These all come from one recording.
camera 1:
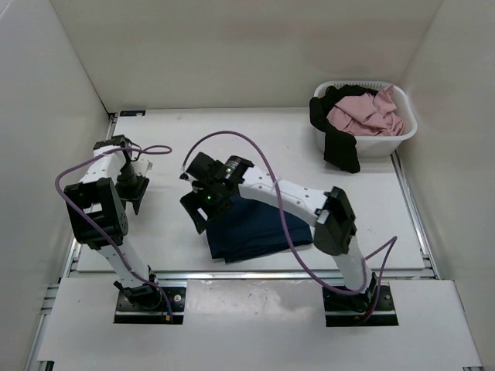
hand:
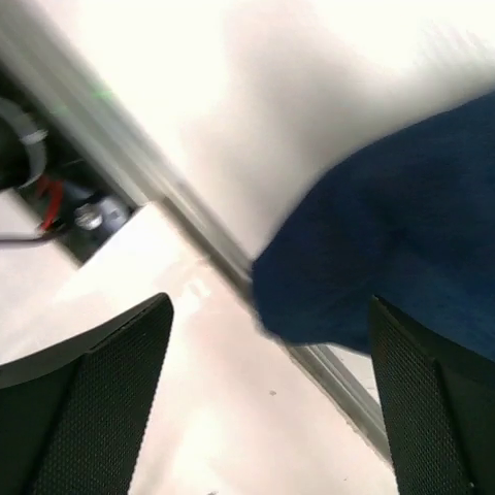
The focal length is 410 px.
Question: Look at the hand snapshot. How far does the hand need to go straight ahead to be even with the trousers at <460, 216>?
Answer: 5.1cm.

